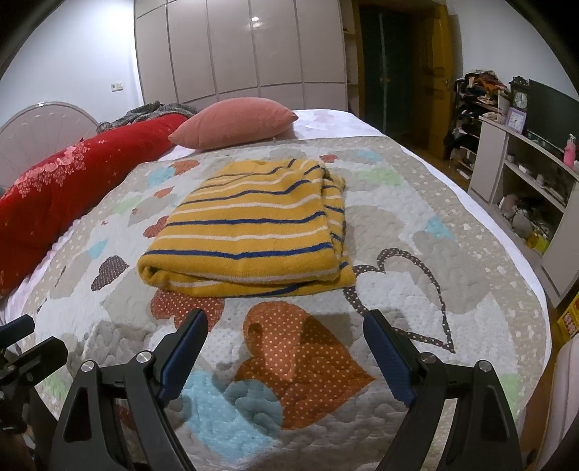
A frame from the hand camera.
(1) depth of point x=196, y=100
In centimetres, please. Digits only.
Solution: 176.8
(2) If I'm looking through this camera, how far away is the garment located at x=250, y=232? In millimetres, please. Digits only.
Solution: 200
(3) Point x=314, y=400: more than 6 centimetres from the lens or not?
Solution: Yes.
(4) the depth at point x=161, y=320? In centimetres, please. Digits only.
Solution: 18.8
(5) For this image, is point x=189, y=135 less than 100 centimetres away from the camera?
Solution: Yes.
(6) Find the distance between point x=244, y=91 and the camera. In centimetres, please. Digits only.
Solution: 174.7
